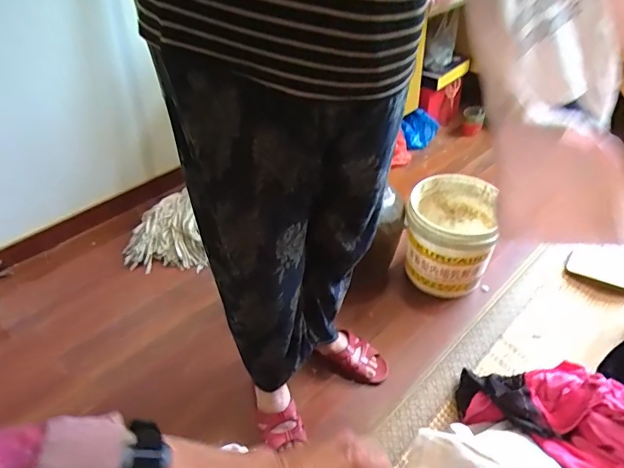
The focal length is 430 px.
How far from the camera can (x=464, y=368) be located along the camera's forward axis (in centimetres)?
60.3

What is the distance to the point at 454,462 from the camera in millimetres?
446

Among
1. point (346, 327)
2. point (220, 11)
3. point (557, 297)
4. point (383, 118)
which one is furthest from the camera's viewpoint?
point (346, 327)

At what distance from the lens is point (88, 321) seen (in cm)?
131.2

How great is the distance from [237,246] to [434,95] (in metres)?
1.405

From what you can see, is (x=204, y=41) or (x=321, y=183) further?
(x=321, y=183)

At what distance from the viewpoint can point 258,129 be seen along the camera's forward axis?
1.717 feet

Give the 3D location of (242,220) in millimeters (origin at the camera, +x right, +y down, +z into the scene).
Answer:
(-96, -18, 592)

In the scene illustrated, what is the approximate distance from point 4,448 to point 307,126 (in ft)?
1.380

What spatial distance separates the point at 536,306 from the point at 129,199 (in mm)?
1302

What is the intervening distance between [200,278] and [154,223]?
0.925 ft

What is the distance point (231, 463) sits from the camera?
1.126 feet

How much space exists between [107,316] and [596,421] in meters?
1.244

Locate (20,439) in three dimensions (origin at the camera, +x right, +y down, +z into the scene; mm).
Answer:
(-191, 135, 281)

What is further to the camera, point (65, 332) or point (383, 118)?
point (65, 332)

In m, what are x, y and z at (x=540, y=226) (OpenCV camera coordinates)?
(0.207, -0.007, 0.389)

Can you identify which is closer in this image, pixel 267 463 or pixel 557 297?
pixel 267 463

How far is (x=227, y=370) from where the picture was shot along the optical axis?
1.146 metres

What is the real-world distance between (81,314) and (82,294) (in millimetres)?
61

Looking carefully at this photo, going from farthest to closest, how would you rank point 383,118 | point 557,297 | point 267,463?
point 557,297 > point 383,118 > point 267,463

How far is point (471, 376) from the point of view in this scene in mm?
593

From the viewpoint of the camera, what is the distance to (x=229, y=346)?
1.185 meters

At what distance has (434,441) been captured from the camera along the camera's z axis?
0.472 m
